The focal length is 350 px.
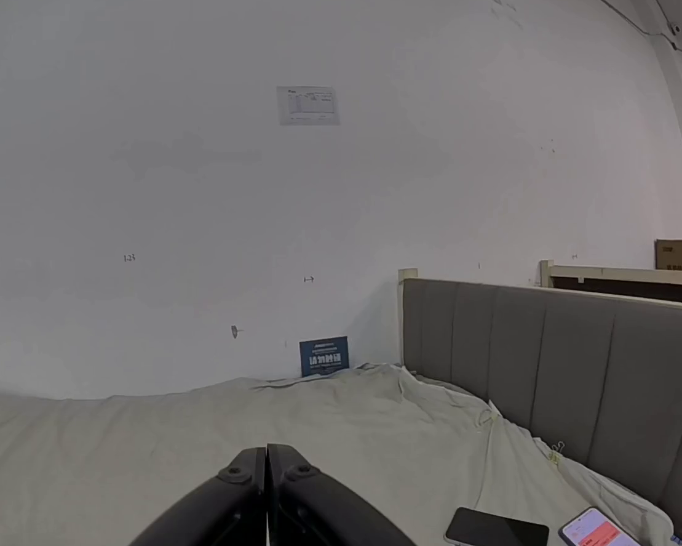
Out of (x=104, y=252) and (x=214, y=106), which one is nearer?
(x=104, y=252)

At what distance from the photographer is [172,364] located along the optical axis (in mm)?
1061

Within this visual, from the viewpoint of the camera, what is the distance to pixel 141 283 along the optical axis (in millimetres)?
1031

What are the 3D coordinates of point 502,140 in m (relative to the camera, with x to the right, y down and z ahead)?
(0.770, -0.613, 1.473)

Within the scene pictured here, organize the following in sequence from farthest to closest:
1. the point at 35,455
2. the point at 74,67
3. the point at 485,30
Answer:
the point at 485,30, the point at 74,67, the point at 35,455

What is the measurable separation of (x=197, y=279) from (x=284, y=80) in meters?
0.801

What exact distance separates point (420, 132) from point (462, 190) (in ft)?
0.950

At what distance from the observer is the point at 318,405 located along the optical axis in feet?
2.879

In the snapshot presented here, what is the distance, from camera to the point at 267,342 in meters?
1.166

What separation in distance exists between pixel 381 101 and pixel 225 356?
3.724 feet

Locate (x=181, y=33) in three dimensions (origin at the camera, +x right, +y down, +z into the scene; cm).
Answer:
(-56.0, -94.6, 105.3)

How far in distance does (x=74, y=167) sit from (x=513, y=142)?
6.055 ft

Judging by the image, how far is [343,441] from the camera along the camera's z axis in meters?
0.678

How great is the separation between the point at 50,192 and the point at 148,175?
0.385 meters

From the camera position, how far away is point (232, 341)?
112.8cm

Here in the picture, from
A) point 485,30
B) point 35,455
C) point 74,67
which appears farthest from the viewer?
point 485,30

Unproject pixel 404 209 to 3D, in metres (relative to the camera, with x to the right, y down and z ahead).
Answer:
(0.245, -0.241, 1.321)

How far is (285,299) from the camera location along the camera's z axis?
1187 mm

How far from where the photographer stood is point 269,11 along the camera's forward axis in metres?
1.156

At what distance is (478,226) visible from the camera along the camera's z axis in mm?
1428

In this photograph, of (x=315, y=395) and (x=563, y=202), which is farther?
(x=563, y=202)

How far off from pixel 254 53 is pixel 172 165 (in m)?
0.546

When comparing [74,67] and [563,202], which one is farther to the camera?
[563,202]
